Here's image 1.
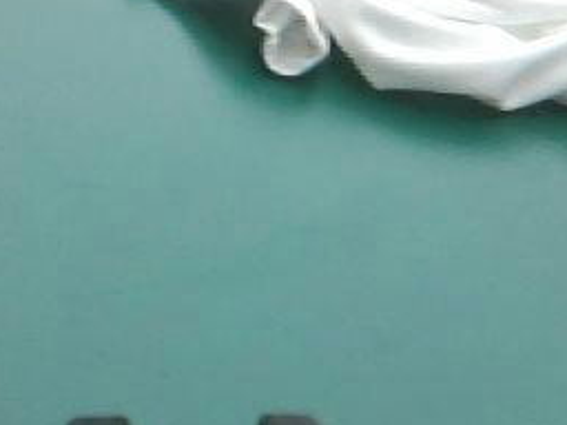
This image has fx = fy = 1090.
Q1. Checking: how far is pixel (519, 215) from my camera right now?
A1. approximately 16.2 inches

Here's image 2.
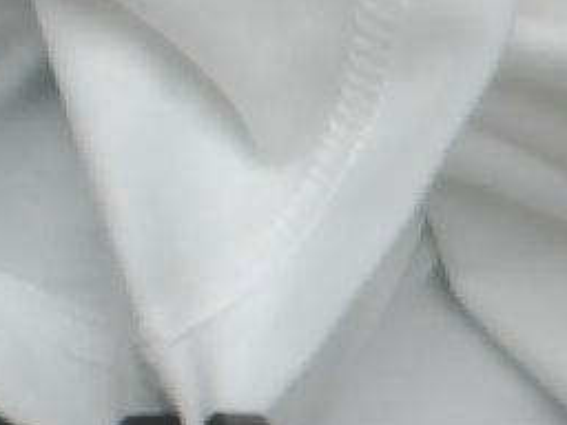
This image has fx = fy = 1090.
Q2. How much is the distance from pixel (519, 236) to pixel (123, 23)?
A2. approximately 2.9 inches

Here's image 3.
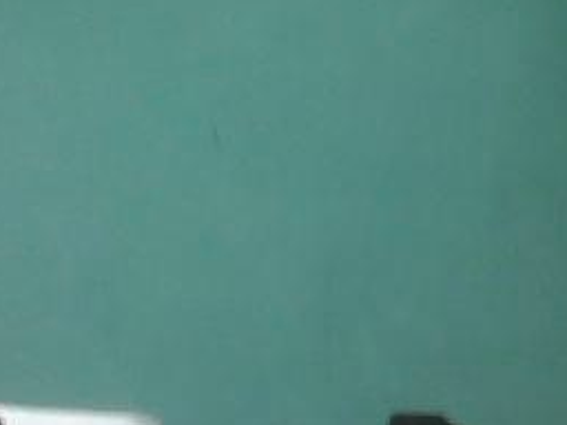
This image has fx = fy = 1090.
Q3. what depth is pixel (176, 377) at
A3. approximately 8.1 inches

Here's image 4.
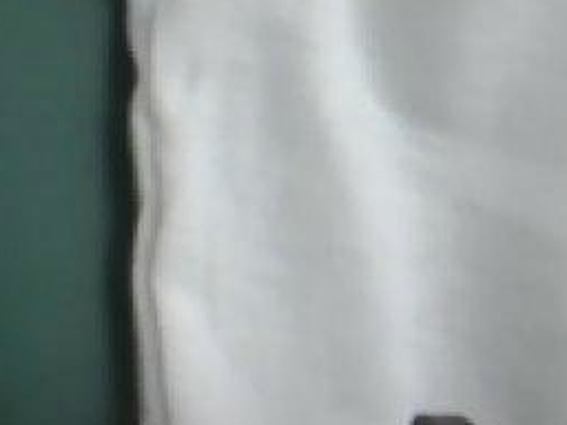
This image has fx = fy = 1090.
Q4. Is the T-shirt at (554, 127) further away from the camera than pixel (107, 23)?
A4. yep

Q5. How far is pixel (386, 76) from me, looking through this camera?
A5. approximately 6.1 inches

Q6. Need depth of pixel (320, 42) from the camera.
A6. approximately 6.0 inches

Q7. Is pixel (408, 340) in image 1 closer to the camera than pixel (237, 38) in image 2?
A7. nope

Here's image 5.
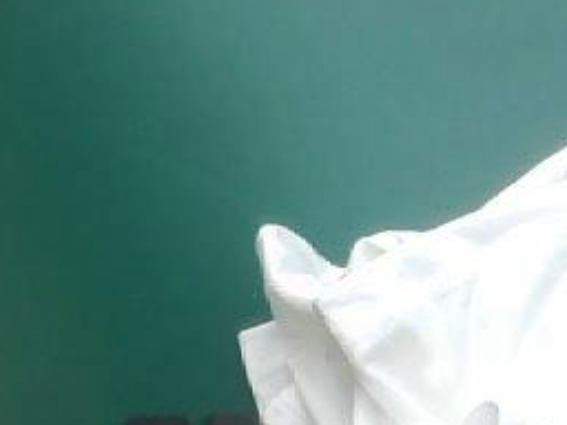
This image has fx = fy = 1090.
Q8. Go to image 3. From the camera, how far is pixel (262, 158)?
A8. approximately 9.0 inches

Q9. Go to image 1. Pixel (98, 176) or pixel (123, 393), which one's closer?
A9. pixel (123, 393)

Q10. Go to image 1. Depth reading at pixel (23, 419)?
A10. approximately 12.2 inches

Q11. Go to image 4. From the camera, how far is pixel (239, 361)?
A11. approximately 5.6 inches

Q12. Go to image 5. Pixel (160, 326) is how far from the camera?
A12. approximately 19.3 inches

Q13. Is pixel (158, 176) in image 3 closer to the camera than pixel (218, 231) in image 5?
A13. yep

